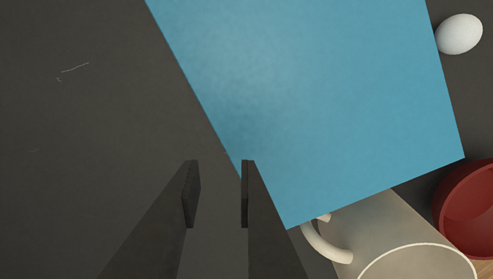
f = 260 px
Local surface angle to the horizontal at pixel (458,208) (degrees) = 0
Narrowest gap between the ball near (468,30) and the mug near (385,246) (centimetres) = 12.6
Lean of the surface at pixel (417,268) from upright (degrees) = 0
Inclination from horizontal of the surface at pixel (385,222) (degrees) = 90
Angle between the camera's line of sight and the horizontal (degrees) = 73
